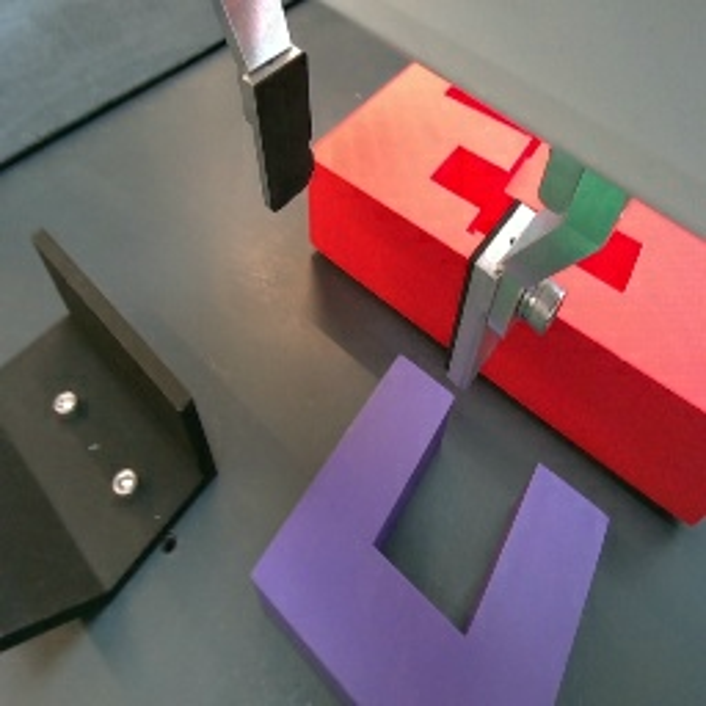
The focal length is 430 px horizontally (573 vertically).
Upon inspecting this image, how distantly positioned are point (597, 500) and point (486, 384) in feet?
0.217

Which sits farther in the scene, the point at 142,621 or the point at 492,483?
the point at 492,483

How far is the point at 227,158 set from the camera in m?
0.331

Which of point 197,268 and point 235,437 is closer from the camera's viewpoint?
point 235,437

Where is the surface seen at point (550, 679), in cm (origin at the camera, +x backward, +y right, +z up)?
(-14.1, 6.8, -8.1)

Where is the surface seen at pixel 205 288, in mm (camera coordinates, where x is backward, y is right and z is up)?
(-265, -86, 30)

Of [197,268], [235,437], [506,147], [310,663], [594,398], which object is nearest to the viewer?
[310,663]

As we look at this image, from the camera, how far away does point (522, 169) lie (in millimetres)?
253

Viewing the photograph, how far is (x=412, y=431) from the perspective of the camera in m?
0.185

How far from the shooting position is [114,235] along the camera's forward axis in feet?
0.936

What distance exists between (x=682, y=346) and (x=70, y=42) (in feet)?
1.442

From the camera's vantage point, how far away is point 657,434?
18.1cm

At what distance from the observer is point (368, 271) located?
255 millimetres

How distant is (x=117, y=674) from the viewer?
16.5cm

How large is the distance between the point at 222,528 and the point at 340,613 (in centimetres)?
7.0

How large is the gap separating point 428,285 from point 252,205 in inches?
5.65

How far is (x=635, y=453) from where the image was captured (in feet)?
0.629

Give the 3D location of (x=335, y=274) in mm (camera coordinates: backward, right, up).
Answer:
(-273, -6, 37)

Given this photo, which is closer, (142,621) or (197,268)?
(142,621)

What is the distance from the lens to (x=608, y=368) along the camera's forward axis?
181mm

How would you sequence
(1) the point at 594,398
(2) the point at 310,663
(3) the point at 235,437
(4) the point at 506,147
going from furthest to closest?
(4) the point at 506,147 > (3) the point at 235,437 > (1) the point at 594,398 > (2) the point at 310,663

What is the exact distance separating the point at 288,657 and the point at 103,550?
8.5cm

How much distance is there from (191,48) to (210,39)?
2.2cm
